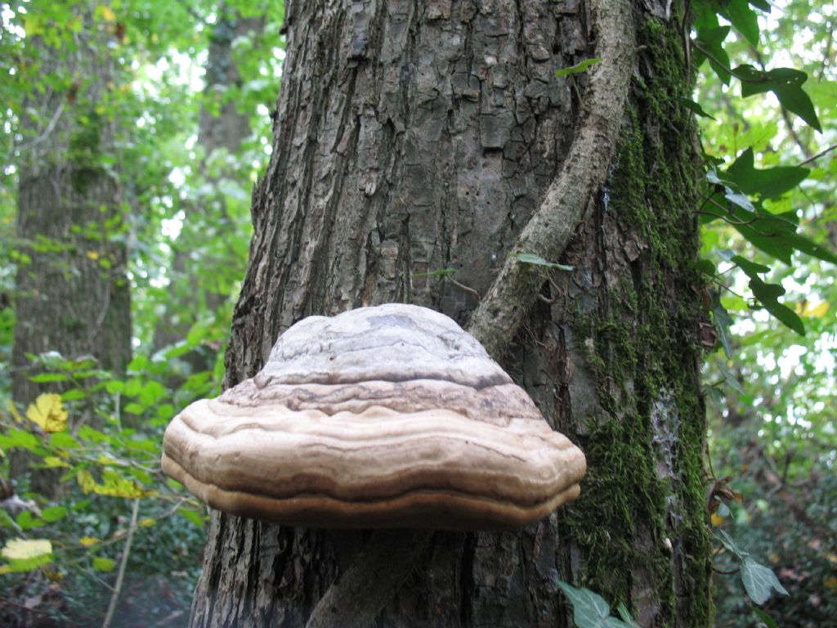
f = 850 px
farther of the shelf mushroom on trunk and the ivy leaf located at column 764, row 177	The ivy leaf
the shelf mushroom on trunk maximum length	229 millimetres
